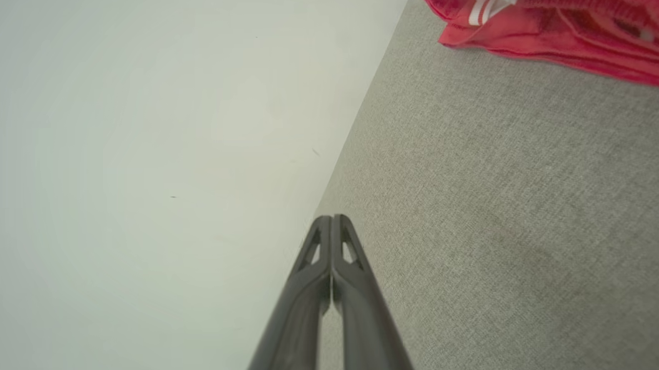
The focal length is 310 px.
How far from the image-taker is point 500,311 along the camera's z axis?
0.484 ft

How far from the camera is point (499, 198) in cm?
16.8

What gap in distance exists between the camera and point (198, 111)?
480 mm

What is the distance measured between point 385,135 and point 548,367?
26.5cm

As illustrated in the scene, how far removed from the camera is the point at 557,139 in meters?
0.148

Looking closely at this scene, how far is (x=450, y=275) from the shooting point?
0.603 ft

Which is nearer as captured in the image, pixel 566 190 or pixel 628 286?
pixel 628 286

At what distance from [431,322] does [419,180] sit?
0.113m

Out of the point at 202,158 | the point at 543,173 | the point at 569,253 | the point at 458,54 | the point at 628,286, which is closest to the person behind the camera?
the point at 628,286

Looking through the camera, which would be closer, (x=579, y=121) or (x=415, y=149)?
(x=579, y=121)

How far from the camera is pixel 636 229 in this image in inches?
4.27

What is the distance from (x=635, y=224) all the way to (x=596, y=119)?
0.170ft

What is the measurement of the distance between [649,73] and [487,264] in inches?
4.21

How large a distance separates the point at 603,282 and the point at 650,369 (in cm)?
3.3

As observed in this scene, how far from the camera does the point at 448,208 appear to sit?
20.3cm

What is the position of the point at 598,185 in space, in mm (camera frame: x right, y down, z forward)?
(117, 0, 125)

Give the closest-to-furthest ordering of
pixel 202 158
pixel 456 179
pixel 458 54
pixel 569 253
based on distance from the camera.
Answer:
pixel 569 253, pixel 456 179, pixel 458 54, pixel 202 158

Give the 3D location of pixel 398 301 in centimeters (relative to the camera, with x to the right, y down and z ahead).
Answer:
(5.2, 8.7, 21.9)

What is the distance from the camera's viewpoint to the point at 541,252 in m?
0.138

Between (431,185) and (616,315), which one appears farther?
(431,185)

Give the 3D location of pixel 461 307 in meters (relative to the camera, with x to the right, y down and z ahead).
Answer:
(0.077, 0.072, 0.168)

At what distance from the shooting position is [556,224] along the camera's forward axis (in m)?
0.136

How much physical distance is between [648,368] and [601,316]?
22mm
